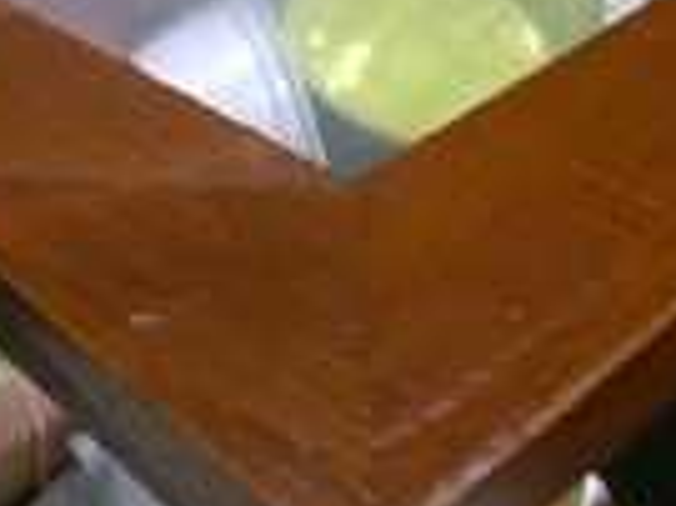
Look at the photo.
How far away does the spot at pixel 277,278 sit from the point where this was shot? Round it. Answer in a sentence.
The spot at pixel 277,278 sits about 7 cm away.
What's the range from the camera to the spot at pixel 132,388? Round it. Answer in a sentence.
The depth is 7 cm.
what is distance of the spot at pixel 553,428 to the camera
Round it. Answer in a sentence.
It's about 7 cm away.
Judge whether the spot at pixel 232,157 lies more than 20 cm away from the camera. True or false?
false
What's the distance to the spot at pixel 443,293 from the camera position? Round it. Tell me briefly.
7 cm or so.
So how far is the spot at pixel 232,157 from the spot at pixel 443,293? Round it. Answer in a sentence.
My estimate is 2 cm.
